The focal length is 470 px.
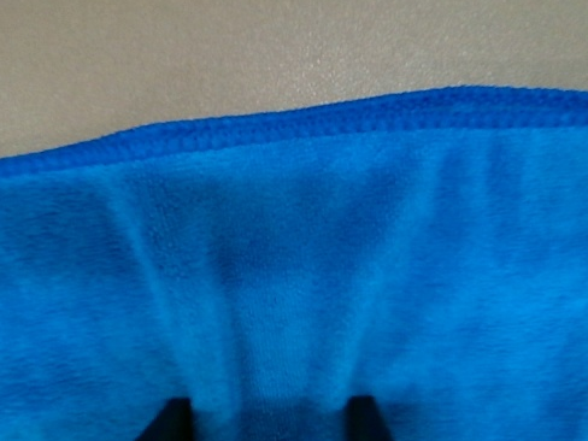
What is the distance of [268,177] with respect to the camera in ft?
0.45

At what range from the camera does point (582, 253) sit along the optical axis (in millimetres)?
137

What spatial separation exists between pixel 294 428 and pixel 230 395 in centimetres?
2.2

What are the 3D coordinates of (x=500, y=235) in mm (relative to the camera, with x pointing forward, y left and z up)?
(137, -61, -5)

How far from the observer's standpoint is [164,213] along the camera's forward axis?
0.14 meters

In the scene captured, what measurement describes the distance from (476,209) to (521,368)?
0.172ft

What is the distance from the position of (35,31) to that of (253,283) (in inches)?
3.69

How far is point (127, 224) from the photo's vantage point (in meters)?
0.14

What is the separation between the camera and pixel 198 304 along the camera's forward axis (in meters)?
0.14

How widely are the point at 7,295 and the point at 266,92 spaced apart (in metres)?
0.10

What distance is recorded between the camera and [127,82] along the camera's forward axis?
13.5 cm

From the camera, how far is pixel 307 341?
0.14 meters

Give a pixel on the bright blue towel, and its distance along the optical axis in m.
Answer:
(299, 234), 0.137 m

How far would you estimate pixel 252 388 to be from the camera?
14.1 cm

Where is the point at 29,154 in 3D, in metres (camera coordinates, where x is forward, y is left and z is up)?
(0.136, 0.076, 0.019)
